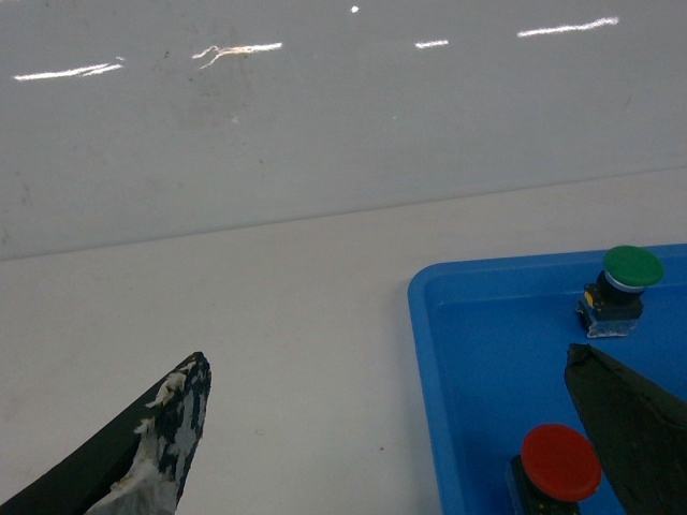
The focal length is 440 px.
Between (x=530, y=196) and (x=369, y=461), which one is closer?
(x=369, y=461)

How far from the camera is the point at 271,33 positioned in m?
0.412

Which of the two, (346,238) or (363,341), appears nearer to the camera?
(363,341)

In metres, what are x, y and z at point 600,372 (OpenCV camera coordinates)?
(0.050, 0.021, 0.088)

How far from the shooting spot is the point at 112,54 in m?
0.409

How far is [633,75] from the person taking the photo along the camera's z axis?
1.514 ft

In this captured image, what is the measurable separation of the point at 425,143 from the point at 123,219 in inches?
13.86

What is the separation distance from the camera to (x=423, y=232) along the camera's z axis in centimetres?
46.2

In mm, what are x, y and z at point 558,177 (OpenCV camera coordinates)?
(242, -110, 511)

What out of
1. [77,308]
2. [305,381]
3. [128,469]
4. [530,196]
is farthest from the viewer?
[530,196]

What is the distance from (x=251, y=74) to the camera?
42.9cm

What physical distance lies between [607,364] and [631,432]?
1.3 cm

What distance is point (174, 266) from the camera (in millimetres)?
461

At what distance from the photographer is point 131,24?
0.398 m

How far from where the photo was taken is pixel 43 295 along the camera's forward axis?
1.465 ft

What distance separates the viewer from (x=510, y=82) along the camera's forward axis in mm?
453

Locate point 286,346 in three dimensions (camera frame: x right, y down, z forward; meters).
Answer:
(-0.058, 0.066, 0.372)

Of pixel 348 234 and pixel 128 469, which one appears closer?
pixel 128 469

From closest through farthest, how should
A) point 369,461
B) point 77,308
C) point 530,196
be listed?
point 369,461 < point 77,308 < point 530,196

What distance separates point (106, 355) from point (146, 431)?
36.6 cm

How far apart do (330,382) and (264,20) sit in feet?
1.110

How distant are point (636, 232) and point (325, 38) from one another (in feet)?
1.195

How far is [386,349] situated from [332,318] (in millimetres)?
59
